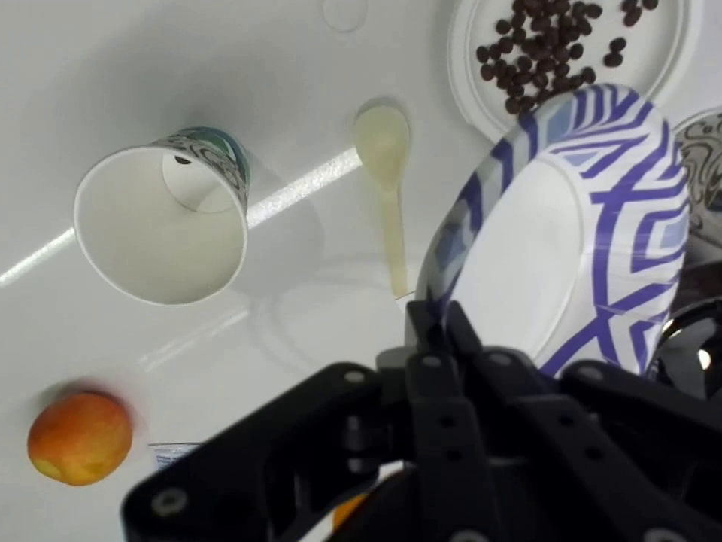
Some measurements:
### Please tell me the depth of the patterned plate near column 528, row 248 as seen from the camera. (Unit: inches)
Approximately 8.0 inches.

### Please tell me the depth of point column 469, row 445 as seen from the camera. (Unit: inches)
Approximately 3.6 inches.

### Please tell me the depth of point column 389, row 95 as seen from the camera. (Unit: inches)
Approximately 14.4 inches.

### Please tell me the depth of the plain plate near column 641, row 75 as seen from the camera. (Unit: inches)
Approximately 14.4 inches.

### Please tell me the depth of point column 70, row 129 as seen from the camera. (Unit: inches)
Approximately 14.6 inches.

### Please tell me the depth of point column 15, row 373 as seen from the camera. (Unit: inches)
Approximately 18.2 inches.

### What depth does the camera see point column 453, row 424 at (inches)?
Approximately 3.9 inches.

